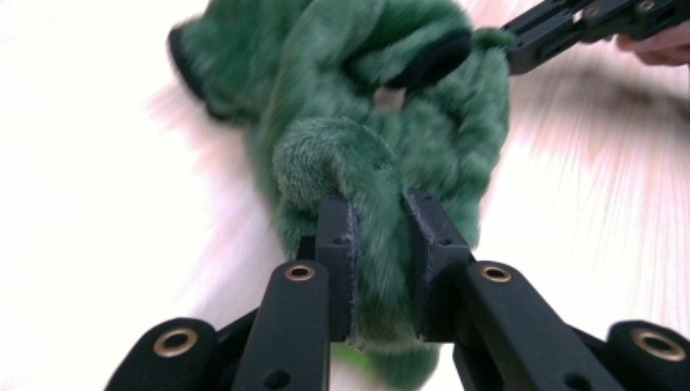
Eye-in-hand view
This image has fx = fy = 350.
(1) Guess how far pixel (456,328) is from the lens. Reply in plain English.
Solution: Looking through the camera, pixel (456,328) is about 7.6 cm away.
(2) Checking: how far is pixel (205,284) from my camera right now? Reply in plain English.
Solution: The distance between the lens and pixel (205,284) is 15.1 cm.
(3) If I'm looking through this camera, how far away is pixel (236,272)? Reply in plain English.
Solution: The depth of pixel (236,272) is 15.5 cm.
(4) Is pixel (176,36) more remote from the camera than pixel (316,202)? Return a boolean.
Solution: true
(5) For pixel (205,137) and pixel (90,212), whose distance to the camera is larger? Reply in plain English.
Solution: Looking at pixel (205,137) and pixel (90,212), the one further back is pixel (205,137).
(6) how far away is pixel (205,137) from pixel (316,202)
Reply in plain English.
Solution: The 3D distance between pixel (316,202) and pixel (205,137) comes to 10.4 cm.
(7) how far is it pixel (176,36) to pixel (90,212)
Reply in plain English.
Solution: The distance separating pixel (176,36) and pixel (90,212) is roughly 9.9 cm.
